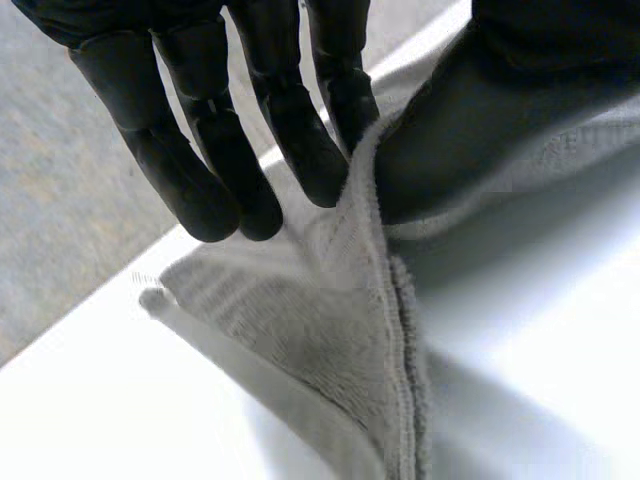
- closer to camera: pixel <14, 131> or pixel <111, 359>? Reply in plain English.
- Out of pixel <14, 131> and pixel <111, 359>, closest to the camera is pixel <111, 359>.
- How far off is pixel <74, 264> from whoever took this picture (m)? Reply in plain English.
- From the lens, pixel <74, 264> is about 0.545m away.
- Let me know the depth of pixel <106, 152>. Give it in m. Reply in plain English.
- Seen from the camera, pixel <106, 152> lies at a depth of 0.541m.
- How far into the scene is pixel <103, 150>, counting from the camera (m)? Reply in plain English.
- The depth of pixel <103, 150> is 0.539m.
